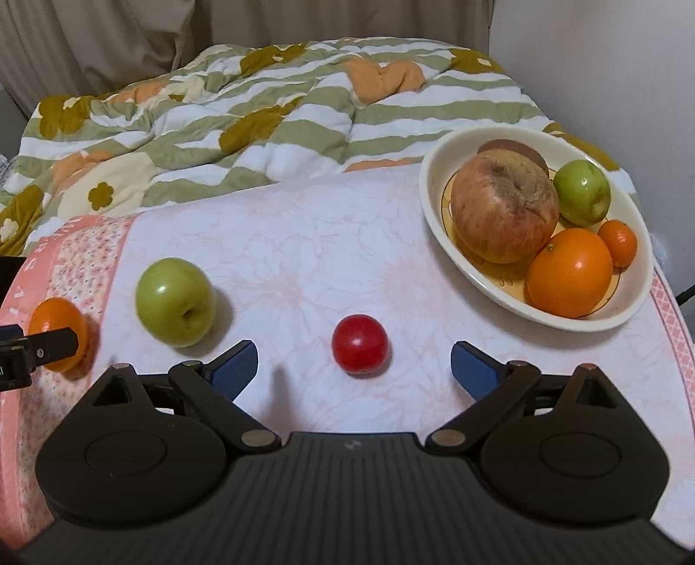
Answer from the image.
Quick sanity check: the small mandarin at 617,241 more than 76 millimeters out from the camera? Reply YES or NO. -> YES
how about point 252,270, is it farther than 93 millimeters from the camera
Reply YES or NO. -> YES
What distance separates the large reddish apple at 504,213 from the camera (millimeters)? Answer in a sentence. -> It's roughly 160 millimeters from the lens.
Next: point 544,225 or the green apple at 582,192, which is closer to the camera? Tell me briefly. -> Point 544,225, I think.
